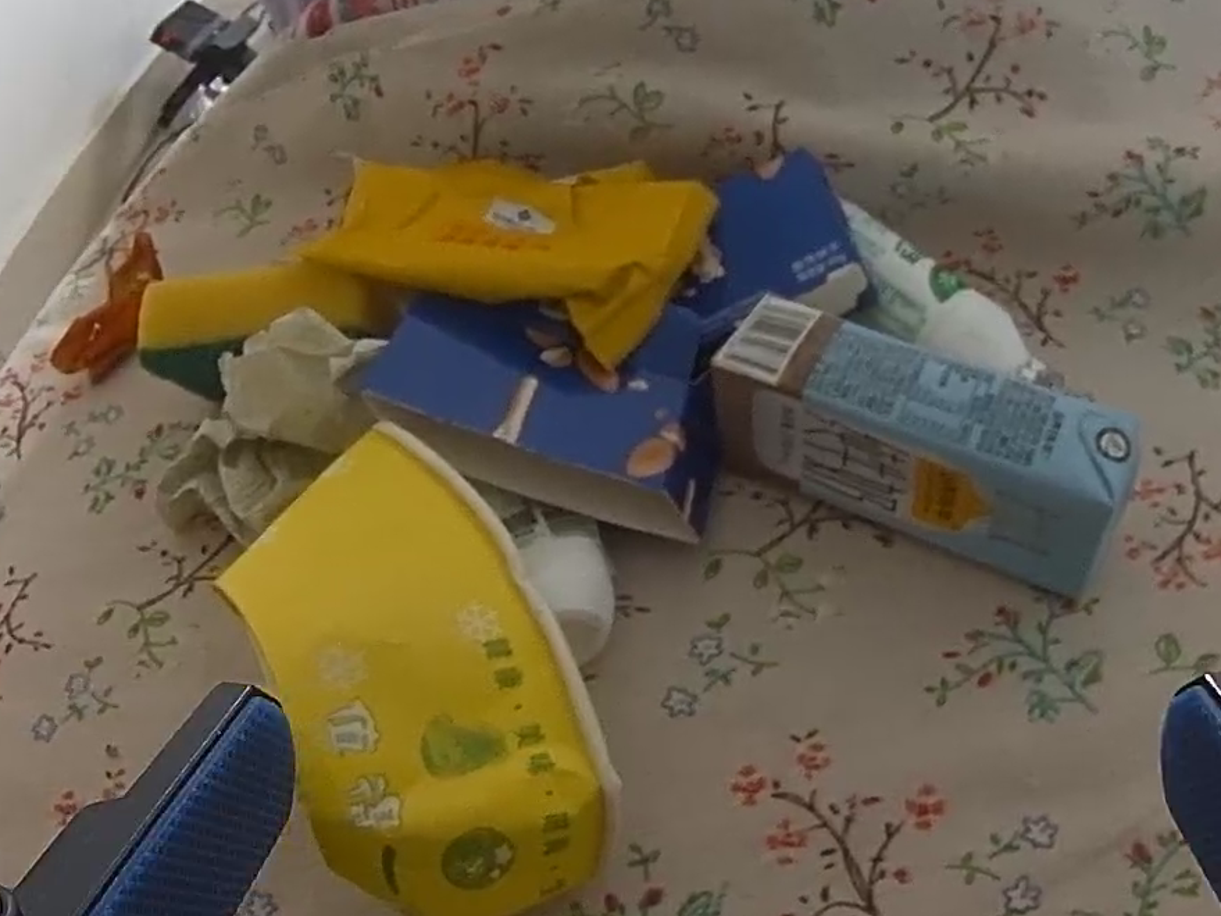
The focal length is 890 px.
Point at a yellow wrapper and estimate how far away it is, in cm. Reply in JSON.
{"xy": [528, 248], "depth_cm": 30.0}
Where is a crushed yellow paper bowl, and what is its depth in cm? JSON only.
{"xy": [445, 720], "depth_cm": 19.7}
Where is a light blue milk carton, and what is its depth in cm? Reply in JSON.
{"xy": [931, 456], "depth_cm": 24.8}
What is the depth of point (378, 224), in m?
0.31
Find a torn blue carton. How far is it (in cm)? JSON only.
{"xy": [570, 428], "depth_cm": 26.9}
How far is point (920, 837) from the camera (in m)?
0.22
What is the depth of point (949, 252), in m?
0.35
